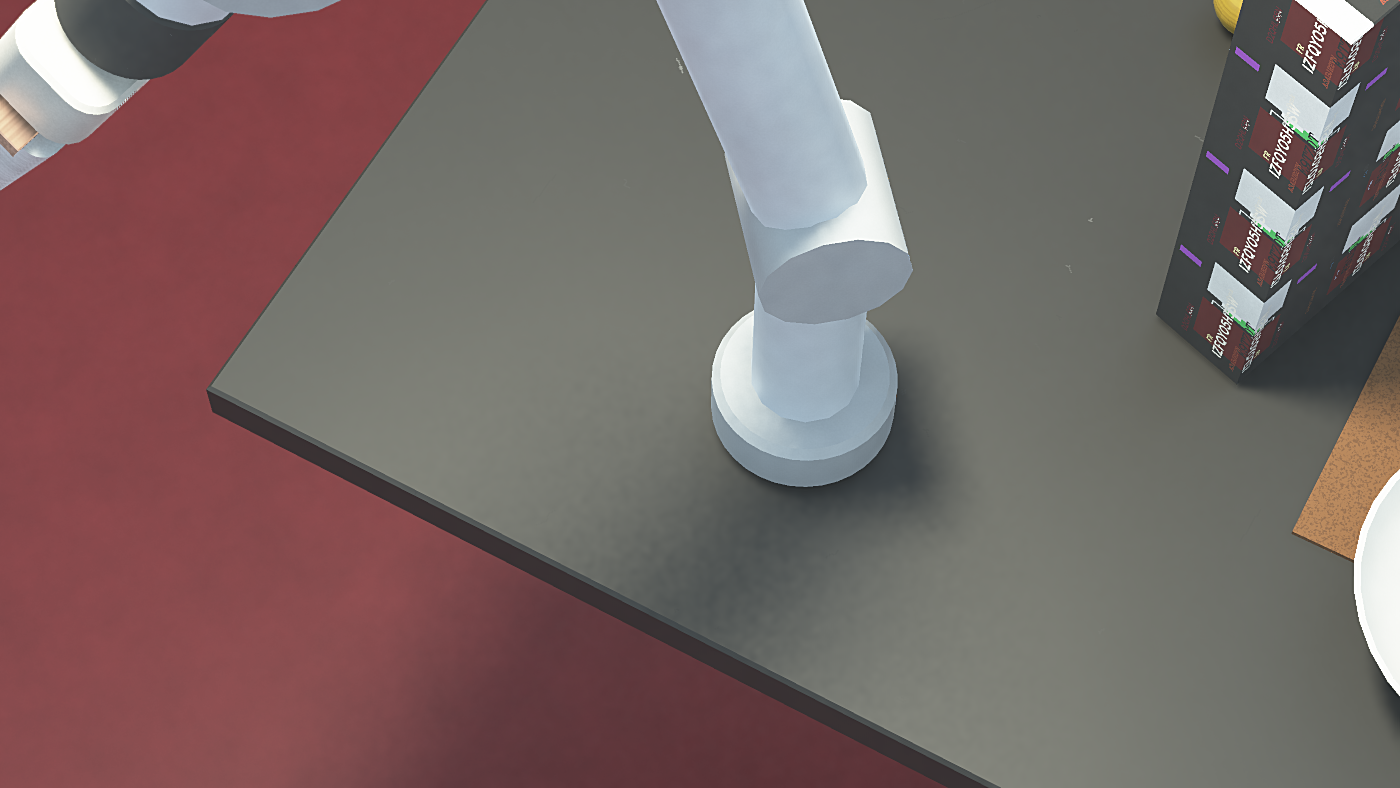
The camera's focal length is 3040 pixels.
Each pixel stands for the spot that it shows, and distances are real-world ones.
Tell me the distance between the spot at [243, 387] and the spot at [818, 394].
About 0.28 meters

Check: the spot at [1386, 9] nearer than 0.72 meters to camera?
No

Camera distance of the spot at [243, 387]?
About 1.47 meters

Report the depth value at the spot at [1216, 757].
About 1.38 meters

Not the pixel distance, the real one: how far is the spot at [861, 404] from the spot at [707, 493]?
About 0.09 meters

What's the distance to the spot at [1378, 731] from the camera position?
About 1.39 meters

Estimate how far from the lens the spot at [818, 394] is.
About 1.40 meters

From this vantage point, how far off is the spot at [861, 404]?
About 1.43 meters

